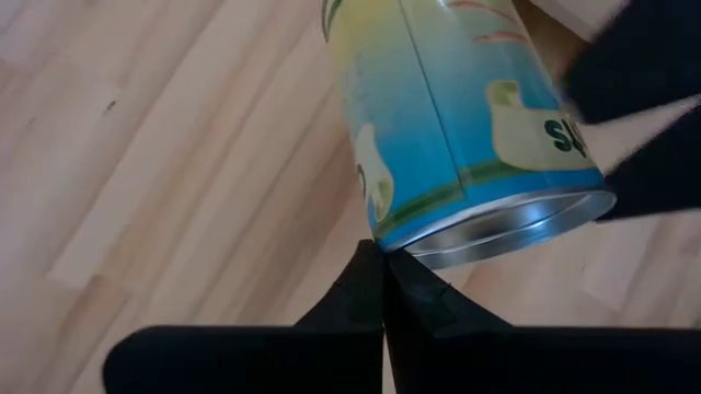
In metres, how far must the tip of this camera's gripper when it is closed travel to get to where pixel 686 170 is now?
0.098

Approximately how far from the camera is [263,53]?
24.2 centimetres

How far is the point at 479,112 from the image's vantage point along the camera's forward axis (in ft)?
0.291

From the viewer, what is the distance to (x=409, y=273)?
0.270ft

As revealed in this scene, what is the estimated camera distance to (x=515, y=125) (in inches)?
3.45

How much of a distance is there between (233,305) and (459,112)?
20.3cm

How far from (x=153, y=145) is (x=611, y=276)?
0.365m

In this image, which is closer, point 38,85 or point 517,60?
point 517,60

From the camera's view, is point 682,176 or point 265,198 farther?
point 265,198

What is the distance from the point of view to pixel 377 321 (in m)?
0.061

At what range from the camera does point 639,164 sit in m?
0.116

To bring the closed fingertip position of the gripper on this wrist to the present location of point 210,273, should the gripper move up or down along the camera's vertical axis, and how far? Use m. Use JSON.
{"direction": "down", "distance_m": 0.028}

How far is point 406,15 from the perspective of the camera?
10.2 centimetres

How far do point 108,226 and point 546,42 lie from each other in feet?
1.145

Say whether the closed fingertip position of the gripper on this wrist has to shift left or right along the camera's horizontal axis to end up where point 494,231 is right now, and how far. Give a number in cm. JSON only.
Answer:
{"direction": "right", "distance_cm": 3.9}

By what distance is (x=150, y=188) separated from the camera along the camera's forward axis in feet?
0.745

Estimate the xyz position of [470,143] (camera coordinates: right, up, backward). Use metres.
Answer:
(0.029, 0.014, -0.087)

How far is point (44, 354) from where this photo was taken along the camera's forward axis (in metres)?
0.214

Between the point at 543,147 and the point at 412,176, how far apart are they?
3.3cm

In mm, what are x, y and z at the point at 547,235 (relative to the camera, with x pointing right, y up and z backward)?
(67, -12, -122)

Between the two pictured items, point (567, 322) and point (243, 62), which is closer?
point (243, 62)

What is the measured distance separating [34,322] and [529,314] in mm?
339

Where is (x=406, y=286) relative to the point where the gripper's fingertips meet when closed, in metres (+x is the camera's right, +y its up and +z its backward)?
(0.001, 0.001, 0.034)

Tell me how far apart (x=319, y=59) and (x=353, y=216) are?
11.3 centimetres

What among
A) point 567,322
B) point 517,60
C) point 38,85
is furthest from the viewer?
point 567,322

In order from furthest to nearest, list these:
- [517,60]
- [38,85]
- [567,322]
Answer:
1. [567,322]
2. [38,85]
3. [517,60]

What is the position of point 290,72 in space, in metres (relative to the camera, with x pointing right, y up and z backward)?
(-0.043, 0.089, -0.246)
